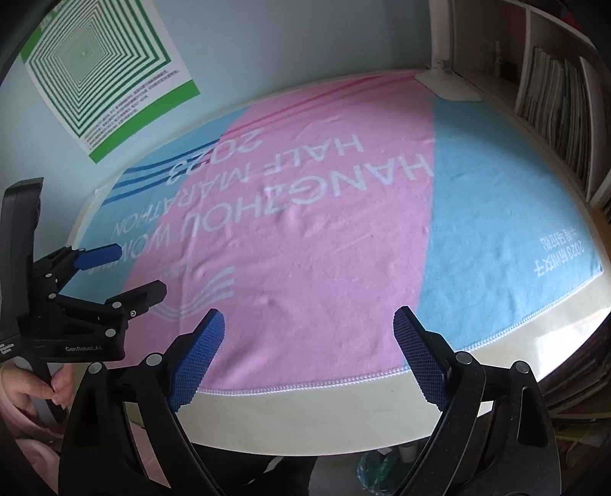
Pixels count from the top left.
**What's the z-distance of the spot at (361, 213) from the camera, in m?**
It's roughly 0.256 m from the lens.

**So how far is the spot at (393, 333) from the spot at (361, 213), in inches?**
Close to 5.3 in.

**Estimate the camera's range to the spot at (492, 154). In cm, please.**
The camera is 25.2 cm from the spot at (492, 154).

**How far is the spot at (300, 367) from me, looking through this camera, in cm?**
Close to 19.4 cm.

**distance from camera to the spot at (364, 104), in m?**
Approximately 0.371 m.

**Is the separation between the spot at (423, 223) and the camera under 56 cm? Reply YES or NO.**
YES

